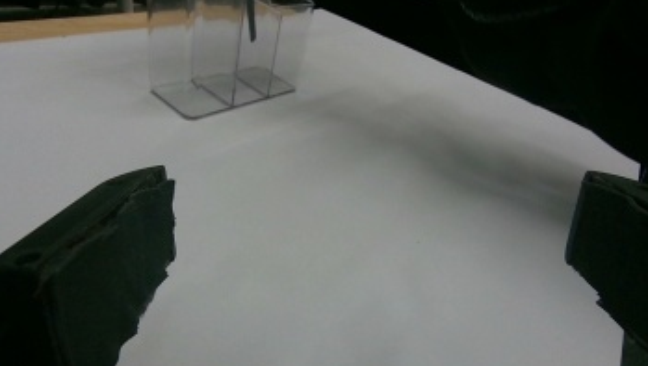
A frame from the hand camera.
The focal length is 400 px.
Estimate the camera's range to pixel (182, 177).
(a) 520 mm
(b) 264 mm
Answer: b
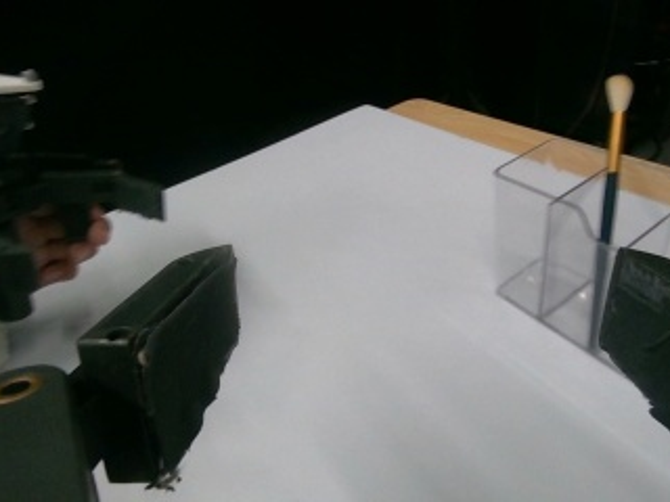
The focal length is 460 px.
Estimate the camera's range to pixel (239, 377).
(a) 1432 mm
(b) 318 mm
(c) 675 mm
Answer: b
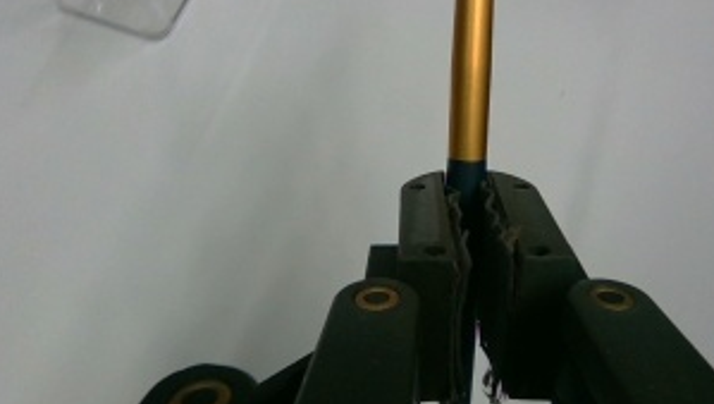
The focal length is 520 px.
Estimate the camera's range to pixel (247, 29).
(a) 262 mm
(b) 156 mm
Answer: a
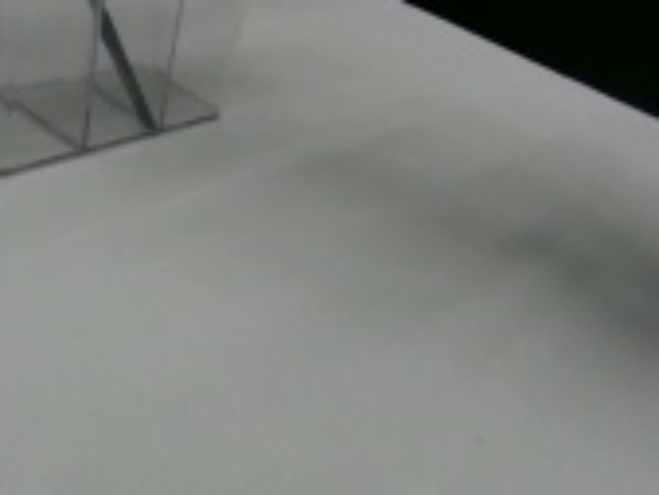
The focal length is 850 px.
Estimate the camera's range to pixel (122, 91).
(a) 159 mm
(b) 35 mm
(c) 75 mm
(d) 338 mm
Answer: d
